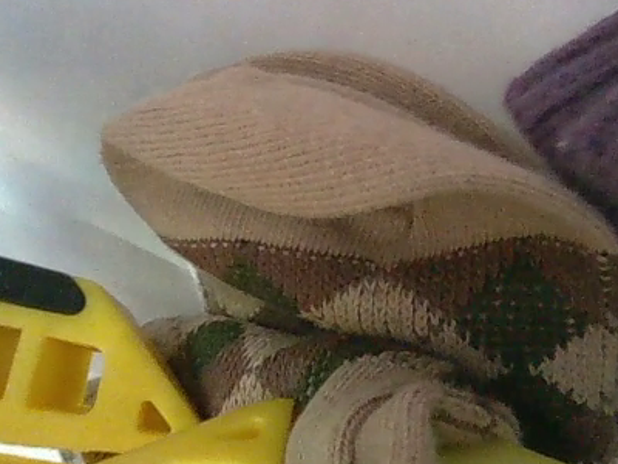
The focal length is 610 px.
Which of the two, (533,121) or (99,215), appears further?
(99,215)

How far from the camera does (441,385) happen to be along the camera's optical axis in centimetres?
7.3

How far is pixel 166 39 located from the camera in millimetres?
123

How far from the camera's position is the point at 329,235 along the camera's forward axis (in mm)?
87

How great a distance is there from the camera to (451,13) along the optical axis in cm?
8.9

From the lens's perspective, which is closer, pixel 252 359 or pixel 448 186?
pixel 448 186

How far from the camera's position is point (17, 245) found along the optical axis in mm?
182

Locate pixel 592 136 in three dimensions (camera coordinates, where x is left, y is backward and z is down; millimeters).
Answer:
(-29, -62, -10)

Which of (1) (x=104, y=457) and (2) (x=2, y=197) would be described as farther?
(2) (x=2, y=197)

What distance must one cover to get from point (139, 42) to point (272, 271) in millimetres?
65

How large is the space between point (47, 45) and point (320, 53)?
80mm

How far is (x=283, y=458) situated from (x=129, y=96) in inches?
3.60

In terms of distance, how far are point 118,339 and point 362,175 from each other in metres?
0.05

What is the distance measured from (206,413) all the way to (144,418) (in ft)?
0.03

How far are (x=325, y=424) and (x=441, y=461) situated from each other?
0.01m

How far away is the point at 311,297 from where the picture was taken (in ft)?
0.30

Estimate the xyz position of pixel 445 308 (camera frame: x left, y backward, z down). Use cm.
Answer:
(-1.8, -8.0, 1.0)

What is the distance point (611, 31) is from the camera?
0.07 metres

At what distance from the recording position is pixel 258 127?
3.15 inches

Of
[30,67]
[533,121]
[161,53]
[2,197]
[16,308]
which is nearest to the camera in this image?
[533,121]

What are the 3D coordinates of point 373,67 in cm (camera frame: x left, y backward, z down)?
(-1.0, -9.5, -2.6)

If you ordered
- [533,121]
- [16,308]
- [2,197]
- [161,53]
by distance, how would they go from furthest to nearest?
[2,197]
[161,53]
[16,308]
[533,121]

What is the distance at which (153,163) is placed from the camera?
8.9 cm
